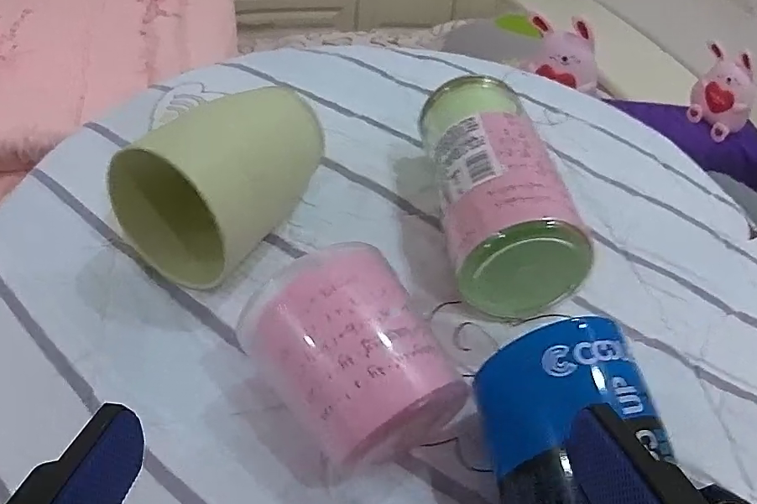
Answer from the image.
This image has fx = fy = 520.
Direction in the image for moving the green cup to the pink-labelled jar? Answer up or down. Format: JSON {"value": "down"}
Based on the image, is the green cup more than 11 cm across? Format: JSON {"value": false}
